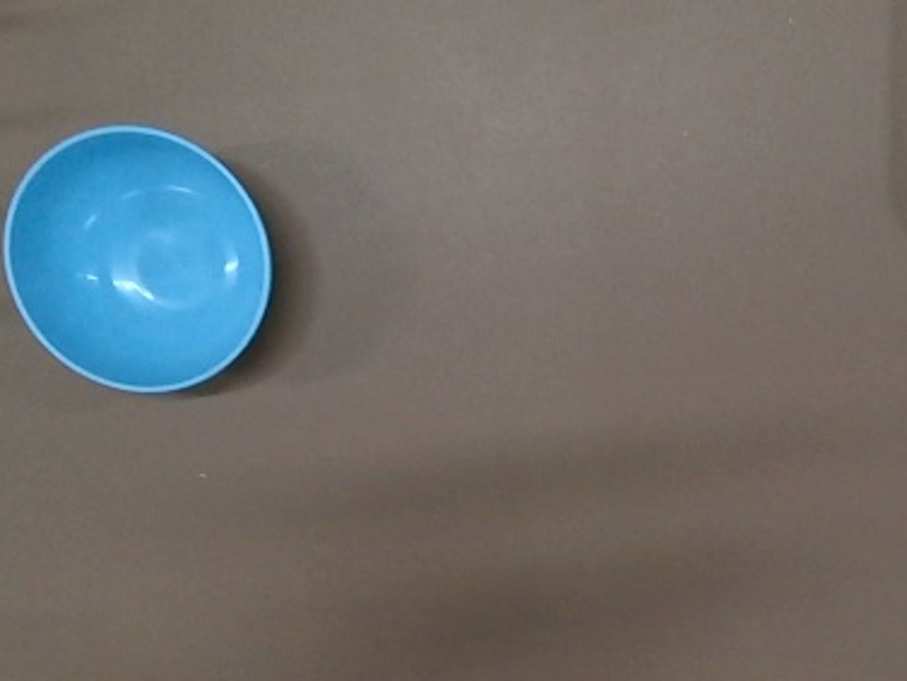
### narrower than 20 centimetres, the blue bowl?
Yes.

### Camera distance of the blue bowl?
~51.6 centimetres.

